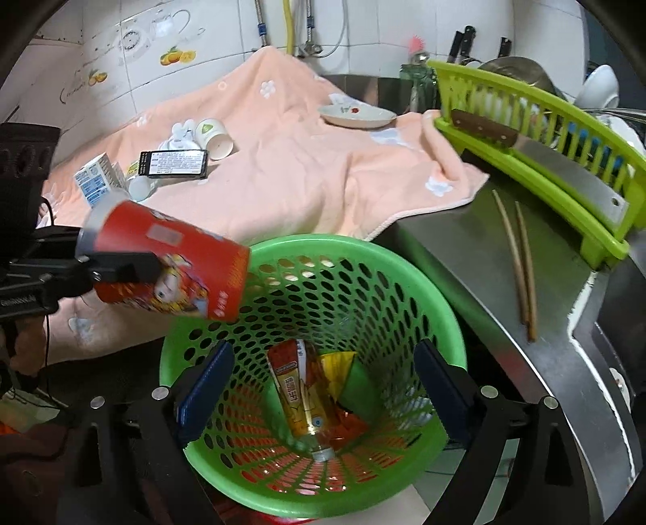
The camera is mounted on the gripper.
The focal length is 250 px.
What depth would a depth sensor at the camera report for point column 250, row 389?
33.7 cm
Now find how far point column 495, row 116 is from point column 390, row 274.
29.2 cm
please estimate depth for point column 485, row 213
25.4 cm
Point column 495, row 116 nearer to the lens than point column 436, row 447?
nope
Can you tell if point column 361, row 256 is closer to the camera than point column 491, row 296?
nope
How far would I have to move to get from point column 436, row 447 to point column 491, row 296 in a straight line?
13.0 cm
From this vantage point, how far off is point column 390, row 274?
25.2 cm
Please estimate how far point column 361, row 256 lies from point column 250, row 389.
25.5 cm
